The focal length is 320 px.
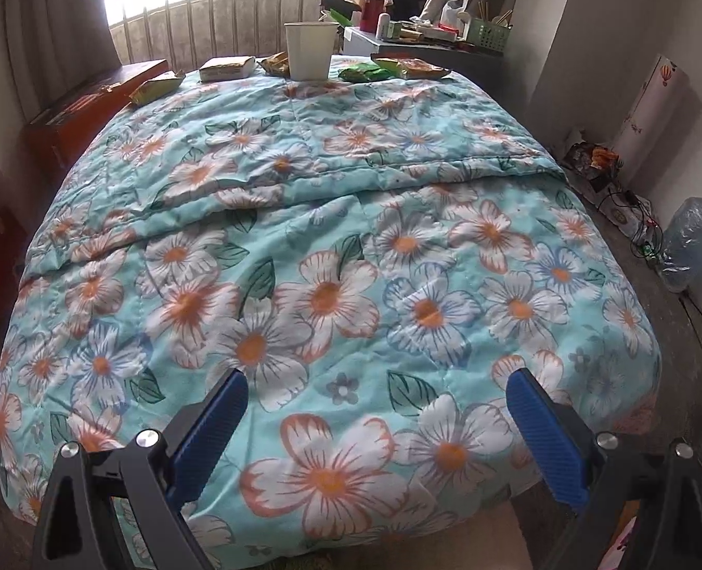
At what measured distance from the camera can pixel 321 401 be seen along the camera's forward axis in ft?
0.528

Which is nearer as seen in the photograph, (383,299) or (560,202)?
(383,299)

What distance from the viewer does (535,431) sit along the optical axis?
0.078 m

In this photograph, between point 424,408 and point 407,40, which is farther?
point 407,40

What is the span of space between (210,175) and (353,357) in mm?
190

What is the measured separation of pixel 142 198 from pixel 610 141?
5.977 feet

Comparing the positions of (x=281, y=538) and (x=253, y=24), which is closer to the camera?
(x=281, y=538)

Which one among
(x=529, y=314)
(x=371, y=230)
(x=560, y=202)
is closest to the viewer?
(x=529, y=314)

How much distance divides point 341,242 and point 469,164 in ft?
0.505

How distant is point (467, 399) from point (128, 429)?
197 millimetres

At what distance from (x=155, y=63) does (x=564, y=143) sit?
1826 millimetres

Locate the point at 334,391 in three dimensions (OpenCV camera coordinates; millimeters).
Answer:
(-10, 57, 165)

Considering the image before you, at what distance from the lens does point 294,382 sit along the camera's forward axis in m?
0.167

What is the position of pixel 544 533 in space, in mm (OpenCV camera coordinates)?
(421, 568, 452)

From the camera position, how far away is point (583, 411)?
0.157 metres

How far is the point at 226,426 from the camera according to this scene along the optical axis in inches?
3.52

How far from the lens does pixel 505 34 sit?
88.8 centimetres

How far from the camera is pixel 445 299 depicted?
0.665ft

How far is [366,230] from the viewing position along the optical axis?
0.753 feet

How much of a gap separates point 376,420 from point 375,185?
7.17 inches

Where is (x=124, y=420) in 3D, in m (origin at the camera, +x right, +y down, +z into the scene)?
(-0.134, 0.078, 0.139)

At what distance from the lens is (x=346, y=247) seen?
0.220 metres

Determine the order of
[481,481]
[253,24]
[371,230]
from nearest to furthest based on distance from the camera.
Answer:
[481,481]
[371,230]
[253,24]
